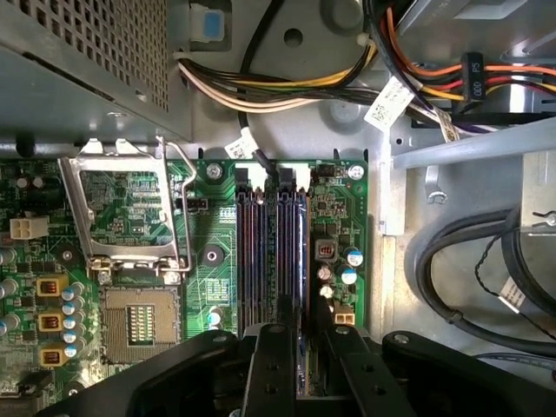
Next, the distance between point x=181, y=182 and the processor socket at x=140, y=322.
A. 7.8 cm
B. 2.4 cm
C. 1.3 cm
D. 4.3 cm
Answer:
A.
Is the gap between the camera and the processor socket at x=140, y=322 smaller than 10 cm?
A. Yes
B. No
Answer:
B.
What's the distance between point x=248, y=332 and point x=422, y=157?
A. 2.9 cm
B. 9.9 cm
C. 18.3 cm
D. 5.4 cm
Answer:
B.
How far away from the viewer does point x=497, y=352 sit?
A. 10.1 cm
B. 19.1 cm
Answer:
B.
